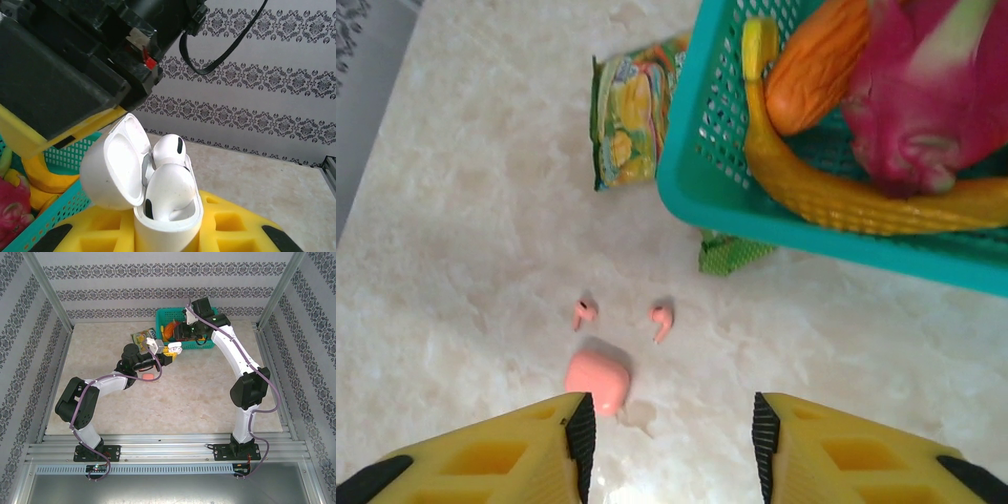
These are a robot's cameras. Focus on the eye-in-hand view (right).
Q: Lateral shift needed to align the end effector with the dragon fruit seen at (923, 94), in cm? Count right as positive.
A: +13.2
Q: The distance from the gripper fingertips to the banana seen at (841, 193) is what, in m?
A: 0.233
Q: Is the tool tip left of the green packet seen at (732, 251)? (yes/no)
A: Yes.
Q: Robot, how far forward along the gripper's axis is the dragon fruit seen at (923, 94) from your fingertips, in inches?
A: 6.3
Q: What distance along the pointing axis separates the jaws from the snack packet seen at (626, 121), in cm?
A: 32.3
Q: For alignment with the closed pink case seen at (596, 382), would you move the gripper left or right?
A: left
